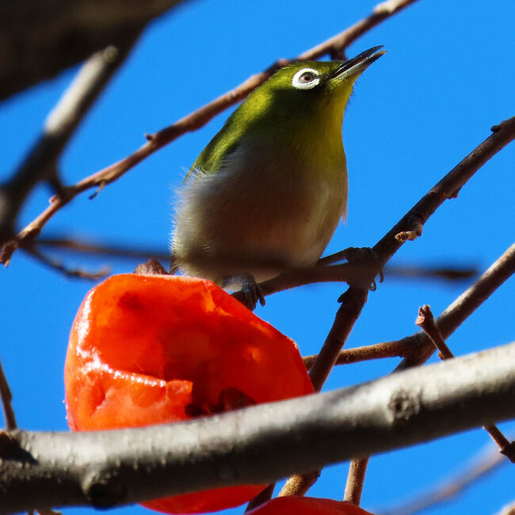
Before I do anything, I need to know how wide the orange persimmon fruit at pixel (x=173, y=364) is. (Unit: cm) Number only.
6.4

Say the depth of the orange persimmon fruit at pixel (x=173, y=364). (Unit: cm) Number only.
32.7

